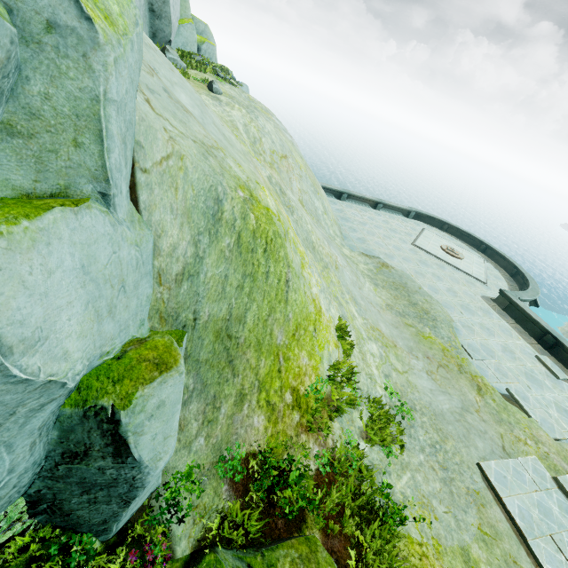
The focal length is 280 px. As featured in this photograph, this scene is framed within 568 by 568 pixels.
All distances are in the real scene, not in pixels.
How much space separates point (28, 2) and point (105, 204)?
1.40m

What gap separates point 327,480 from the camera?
18.5ft

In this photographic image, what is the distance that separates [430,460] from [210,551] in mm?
5769

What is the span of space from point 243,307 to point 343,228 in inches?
639

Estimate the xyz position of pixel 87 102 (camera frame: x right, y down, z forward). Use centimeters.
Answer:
(-162, -149, 234)

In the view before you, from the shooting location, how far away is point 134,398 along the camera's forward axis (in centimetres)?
266

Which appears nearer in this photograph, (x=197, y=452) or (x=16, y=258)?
(x=16, y=258)

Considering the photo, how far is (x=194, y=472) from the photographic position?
15.2 ft

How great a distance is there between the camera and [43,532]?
3.58 meters

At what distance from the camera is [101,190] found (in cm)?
256

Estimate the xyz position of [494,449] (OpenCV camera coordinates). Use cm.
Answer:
(612, 481, 825)

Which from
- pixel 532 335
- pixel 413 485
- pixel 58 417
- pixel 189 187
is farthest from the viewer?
pixel 532 335

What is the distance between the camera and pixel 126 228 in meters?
3.05

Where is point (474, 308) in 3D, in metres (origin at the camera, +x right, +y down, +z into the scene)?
(11.04, 1.42, 16.47)

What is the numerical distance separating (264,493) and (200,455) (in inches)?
51.8

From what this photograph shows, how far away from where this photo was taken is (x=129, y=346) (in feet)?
10.9

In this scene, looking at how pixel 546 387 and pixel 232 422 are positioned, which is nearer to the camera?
pixel 232 422

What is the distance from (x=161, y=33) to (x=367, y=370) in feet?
58.6

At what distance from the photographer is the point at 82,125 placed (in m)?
2.35

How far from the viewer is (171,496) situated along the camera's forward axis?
4207 millimetres

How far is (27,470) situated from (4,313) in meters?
2.03

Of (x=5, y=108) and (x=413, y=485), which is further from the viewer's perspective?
(x=413, y=485)

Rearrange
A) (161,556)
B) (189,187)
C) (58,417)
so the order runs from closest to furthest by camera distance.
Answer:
(58,417) → (189,187) → (161,556)
